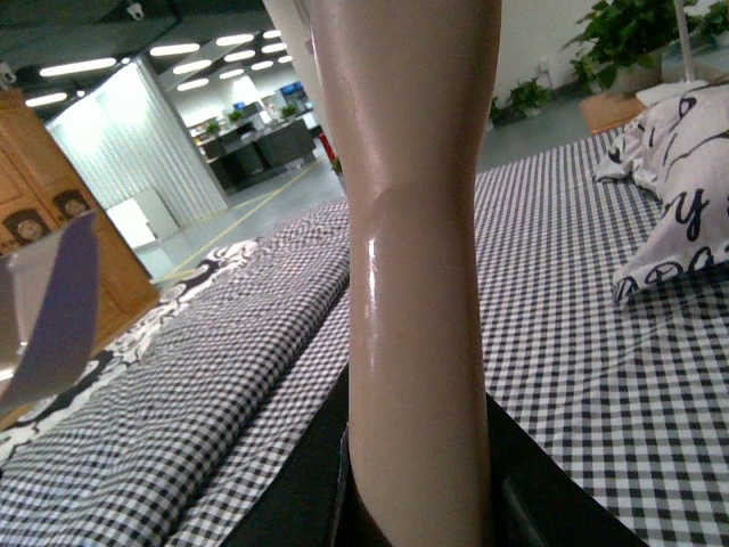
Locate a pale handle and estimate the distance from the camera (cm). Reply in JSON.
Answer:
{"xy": [417, 227], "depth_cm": 7.5}

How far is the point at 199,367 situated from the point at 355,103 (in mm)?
959

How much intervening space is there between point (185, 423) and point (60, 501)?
23.4cm

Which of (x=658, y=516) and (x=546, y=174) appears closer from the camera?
(x=658, y=516)

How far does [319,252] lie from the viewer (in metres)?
1.303

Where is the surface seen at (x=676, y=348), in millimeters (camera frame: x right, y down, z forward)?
(396, 88, 572)

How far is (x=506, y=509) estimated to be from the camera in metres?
0.068

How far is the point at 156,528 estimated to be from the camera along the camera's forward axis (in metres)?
0.636

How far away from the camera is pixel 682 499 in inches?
16.61

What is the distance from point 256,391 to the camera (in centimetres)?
86.1

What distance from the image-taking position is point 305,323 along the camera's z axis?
102.0 cm

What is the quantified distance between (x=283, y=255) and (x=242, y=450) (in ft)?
2.298

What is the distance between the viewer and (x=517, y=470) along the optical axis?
0.068 meters

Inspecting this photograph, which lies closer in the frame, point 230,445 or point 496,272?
point 230,445

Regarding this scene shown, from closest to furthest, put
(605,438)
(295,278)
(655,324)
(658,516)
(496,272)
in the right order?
(658,516)
(605,438)
(655,324)
(496,272)
(295,278)

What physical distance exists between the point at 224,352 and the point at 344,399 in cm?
94.6

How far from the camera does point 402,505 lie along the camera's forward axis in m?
0.065

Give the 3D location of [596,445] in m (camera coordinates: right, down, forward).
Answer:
(0.262, 0.188, 0.509)
